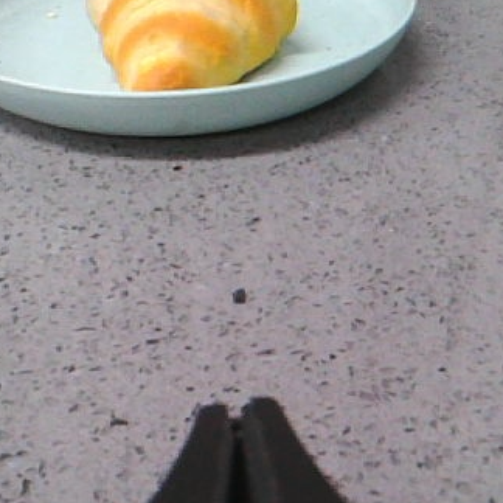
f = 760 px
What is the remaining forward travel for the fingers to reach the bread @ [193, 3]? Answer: approximately 19.2 cm
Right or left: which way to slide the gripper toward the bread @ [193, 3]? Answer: left
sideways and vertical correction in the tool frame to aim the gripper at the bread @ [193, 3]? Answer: left by 1.6 cm, up by 5.8 cm
